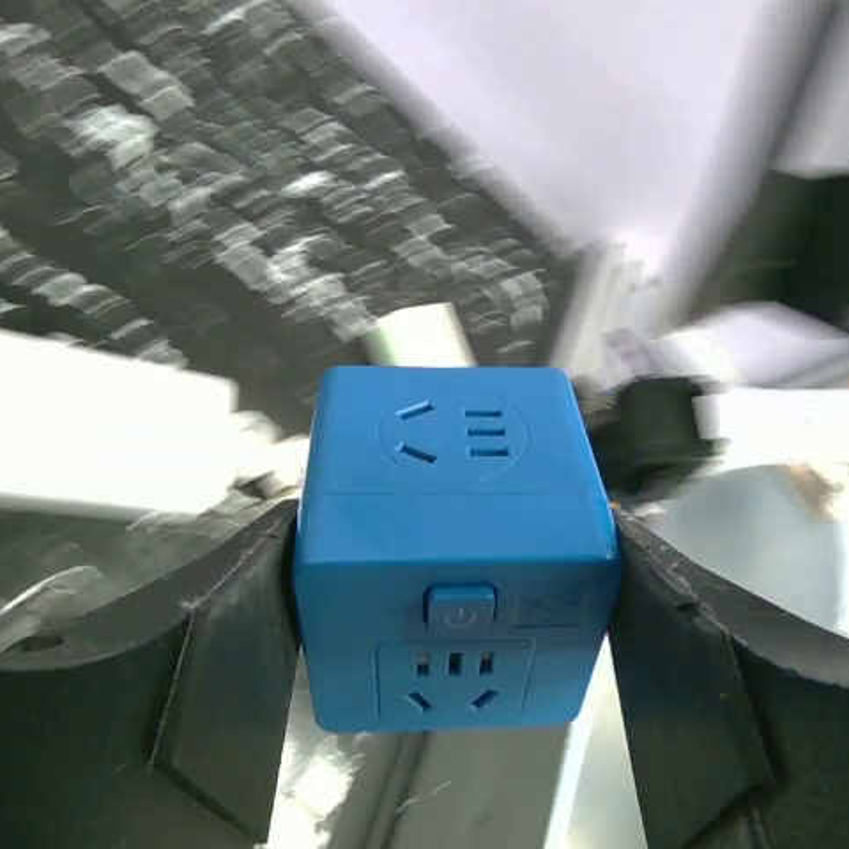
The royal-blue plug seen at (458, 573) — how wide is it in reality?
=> 56 millimeters
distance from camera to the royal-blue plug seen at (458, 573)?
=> 119 millimeters
